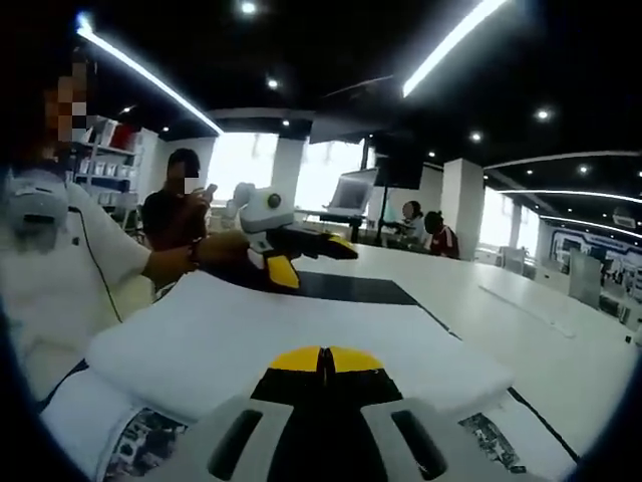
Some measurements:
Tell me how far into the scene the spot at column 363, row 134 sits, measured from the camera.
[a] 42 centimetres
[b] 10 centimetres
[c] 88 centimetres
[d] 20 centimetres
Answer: c
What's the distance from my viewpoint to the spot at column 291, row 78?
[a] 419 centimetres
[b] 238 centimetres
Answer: b
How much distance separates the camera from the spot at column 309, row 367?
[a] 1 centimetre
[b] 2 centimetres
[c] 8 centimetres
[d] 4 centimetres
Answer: c
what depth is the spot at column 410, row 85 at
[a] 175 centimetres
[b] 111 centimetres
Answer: a
